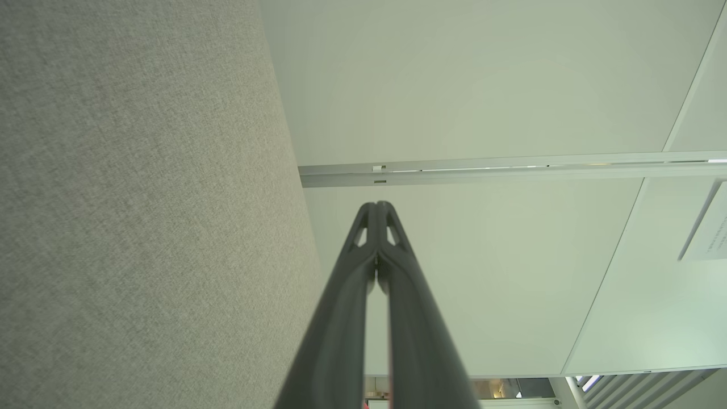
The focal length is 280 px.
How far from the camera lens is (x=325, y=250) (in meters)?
0.92

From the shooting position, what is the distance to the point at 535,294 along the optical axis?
0.90m

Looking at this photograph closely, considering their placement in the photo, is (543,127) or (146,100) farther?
(543,127)

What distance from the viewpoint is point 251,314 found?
27.7cm

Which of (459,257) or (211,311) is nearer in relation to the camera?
(211,311)

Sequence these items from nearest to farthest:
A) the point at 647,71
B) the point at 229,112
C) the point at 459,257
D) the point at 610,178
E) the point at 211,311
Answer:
the point at 211,311 → the point at 229,112 → the point at 647,71 → the point at 610,178 → the point at 459,257

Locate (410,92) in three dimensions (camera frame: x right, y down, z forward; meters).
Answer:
(0.114, -0.246, 0.657)

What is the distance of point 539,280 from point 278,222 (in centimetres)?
87.7

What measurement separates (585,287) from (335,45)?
102.9cm

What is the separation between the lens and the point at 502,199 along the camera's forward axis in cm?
74.7

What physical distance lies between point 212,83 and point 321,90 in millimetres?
475

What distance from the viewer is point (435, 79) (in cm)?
63.6

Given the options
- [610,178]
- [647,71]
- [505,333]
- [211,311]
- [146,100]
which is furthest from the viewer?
[505,333]

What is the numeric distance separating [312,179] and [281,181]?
0.43 meters

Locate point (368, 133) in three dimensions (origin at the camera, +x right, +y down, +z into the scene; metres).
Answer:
(0.016, -0.162, 0.715)

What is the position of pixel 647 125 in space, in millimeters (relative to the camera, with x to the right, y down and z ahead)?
(648, -161, 605)

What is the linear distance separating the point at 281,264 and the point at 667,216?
1006 mm

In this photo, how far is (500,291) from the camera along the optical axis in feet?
2.97

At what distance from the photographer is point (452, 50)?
1.984ft

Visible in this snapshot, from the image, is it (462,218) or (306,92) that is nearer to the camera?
(306,92)

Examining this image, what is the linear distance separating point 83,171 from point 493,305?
3.503ft

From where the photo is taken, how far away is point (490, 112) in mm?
653

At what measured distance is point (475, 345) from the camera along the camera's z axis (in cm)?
104.1
